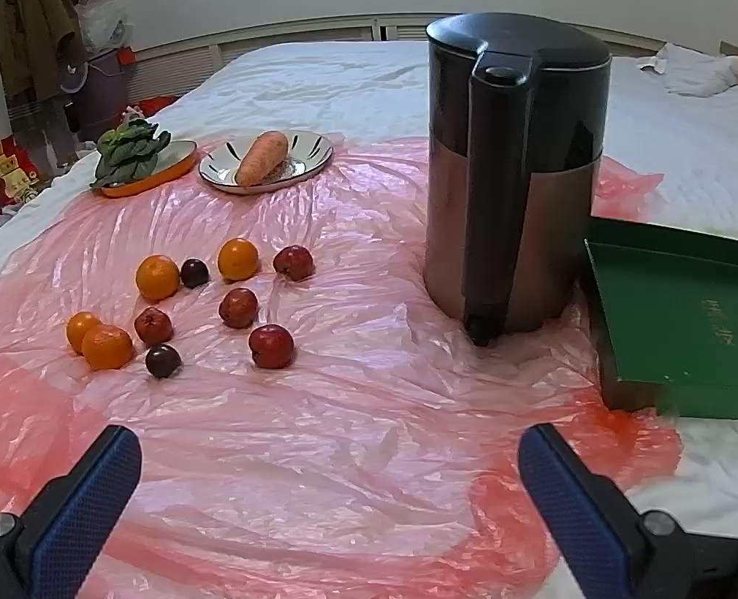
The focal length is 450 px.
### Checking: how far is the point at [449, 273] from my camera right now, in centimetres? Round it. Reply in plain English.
The point at [449, 273] appears at a camera distance of 36 centimetres.

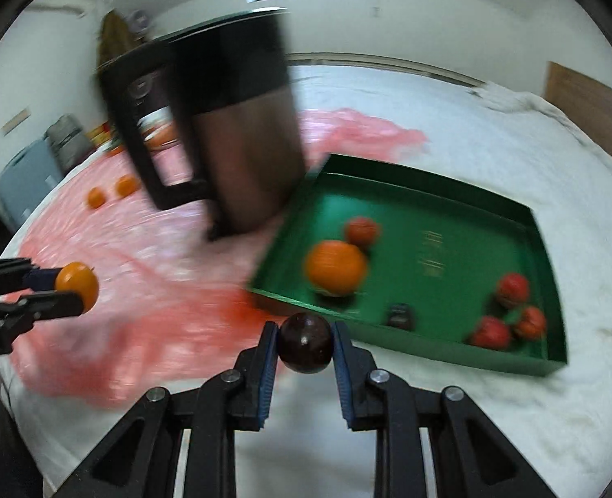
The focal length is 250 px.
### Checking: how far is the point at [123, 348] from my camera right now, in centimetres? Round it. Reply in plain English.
The point at [123, 348] appears at a camera distance of 15 centimetres.

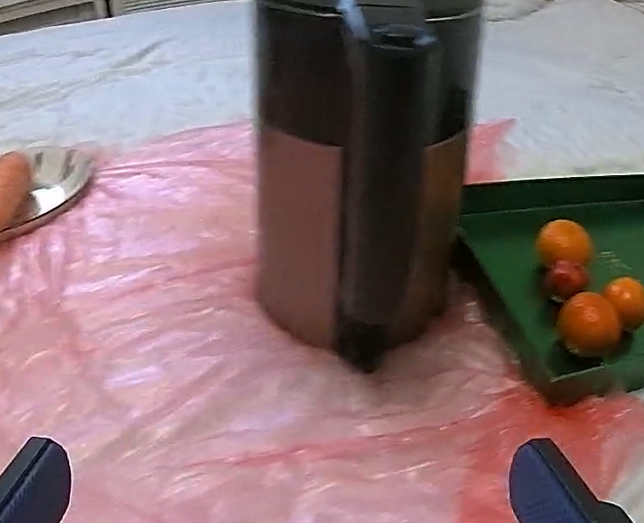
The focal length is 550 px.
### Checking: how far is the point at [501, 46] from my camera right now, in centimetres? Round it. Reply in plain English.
The point at [501, 46] appears at a camera distance of 97 centimetres.

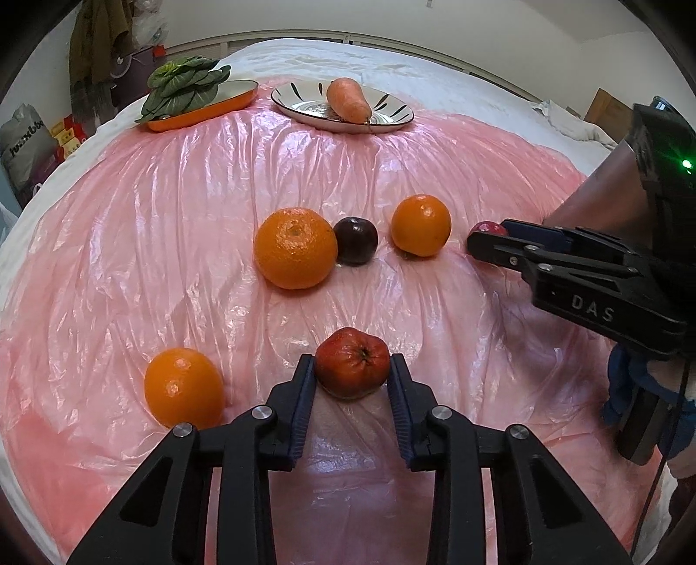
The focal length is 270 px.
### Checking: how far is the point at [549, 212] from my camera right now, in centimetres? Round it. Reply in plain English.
The point at [549, 212] appears at a camera distance of 25 centimetres.

